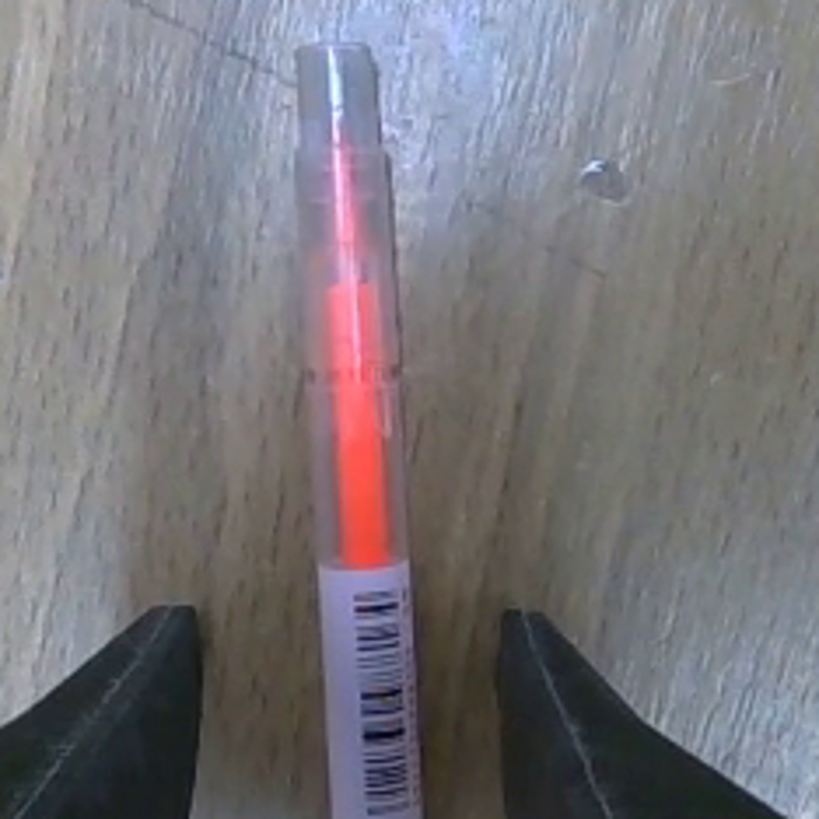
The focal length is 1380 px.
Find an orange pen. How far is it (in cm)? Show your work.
Position in the image: (344, 190)
Edges: (323, 671), (414, 666)
Apparent size = sqrt((414 - 323)^2 + (671 - 666)^2) = 91 px
True size ≈ 1.0 cm
Depth = focal length * true size / apparent size = 1380 * 1.0 / 91 = 15.2 cm
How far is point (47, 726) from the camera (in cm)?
10.7
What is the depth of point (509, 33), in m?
0.144
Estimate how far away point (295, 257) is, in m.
0.148
